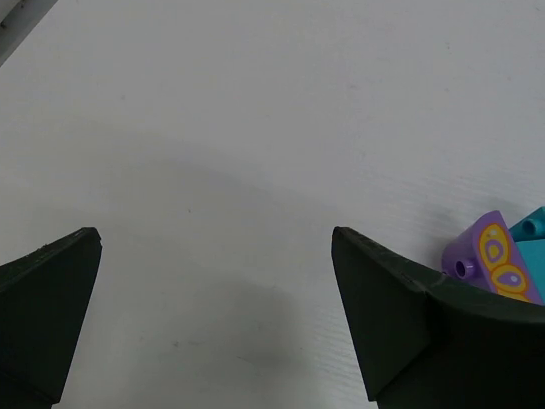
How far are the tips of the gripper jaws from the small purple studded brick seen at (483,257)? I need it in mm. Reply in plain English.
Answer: The straight-line distance between the gripper tips and the small purple studded brick seen at (483,257) is 117 mm.
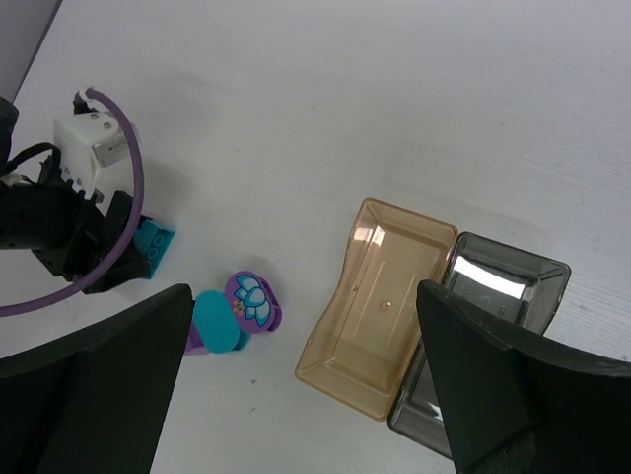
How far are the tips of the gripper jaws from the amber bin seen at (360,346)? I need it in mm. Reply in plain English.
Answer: The straight-line distance between the gripper tips and the amber bin seen at (360,346) is 237 mm.
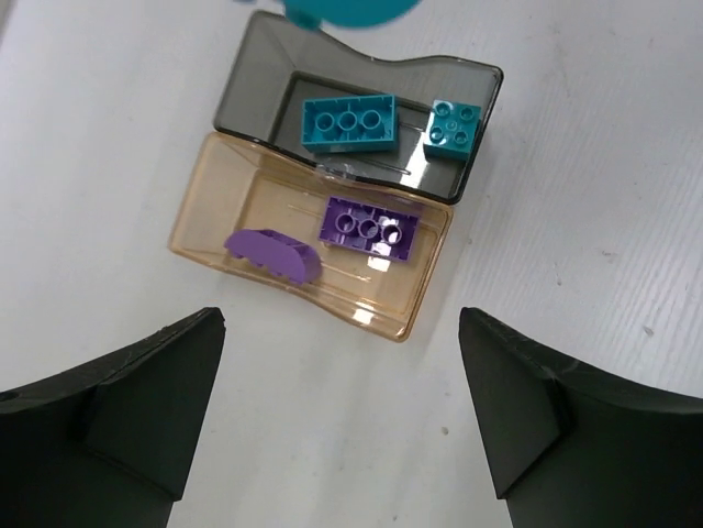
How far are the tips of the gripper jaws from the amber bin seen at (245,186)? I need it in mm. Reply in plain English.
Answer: The straight-line distance between the gripper tips and the amber bin seen at (245,186) is 205 mm.
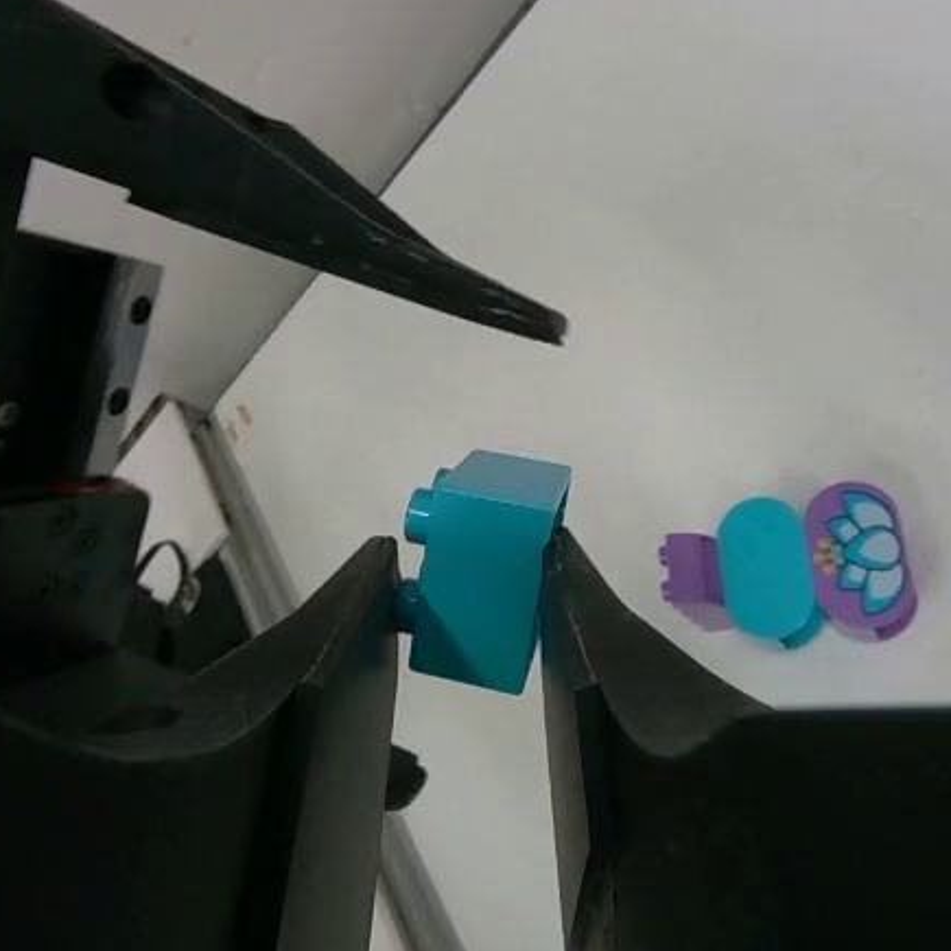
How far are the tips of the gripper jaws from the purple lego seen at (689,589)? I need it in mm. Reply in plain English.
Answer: The straight-line distance between the gripper tips and the purple lego seen at (689,589) is 243 mm.
